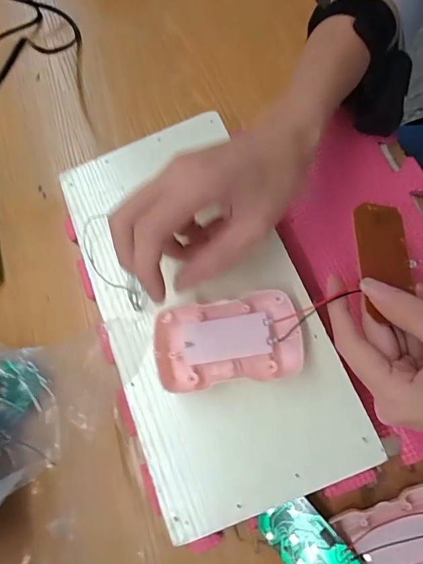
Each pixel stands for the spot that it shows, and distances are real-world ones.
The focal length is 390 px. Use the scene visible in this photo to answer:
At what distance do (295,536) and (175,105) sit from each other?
366mm

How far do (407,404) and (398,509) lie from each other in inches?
4.14

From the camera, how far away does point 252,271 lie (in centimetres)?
26.1

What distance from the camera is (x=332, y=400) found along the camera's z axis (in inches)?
9.42

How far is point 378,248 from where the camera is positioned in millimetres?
235

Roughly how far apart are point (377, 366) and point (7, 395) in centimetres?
26.1

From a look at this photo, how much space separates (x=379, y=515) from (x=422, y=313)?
141 millimetres

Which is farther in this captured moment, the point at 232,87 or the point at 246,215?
the point at 232,87

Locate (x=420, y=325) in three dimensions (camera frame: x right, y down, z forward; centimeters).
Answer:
(10.7, 2.3, 20.1)

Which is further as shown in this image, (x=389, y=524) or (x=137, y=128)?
(x=137, y=128)

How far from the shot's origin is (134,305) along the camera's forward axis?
0.267 m

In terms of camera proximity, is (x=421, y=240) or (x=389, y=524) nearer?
(x=389, y=524)

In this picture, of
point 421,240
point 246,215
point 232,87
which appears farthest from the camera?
point 232,87

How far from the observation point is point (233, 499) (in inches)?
8.98

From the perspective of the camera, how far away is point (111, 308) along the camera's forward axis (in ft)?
0.884

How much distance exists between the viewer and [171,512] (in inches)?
9.11

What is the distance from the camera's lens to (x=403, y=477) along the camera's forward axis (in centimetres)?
26.9

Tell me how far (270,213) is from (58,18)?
36.9 cm

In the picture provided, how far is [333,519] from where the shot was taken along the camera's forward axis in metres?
0.255

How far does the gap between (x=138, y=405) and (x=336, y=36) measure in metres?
0.285

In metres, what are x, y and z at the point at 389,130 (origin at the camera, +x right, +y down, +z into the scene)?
(0.144, -0.123, 0.318)

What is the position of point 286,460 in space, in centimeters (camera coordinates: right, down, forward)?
(4.4, 10.6, 23.2)

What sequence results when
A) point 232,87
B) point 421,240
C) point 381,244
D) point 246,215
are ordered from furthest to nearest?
point 232,87
point 421,240
point 381,244
point 246,215
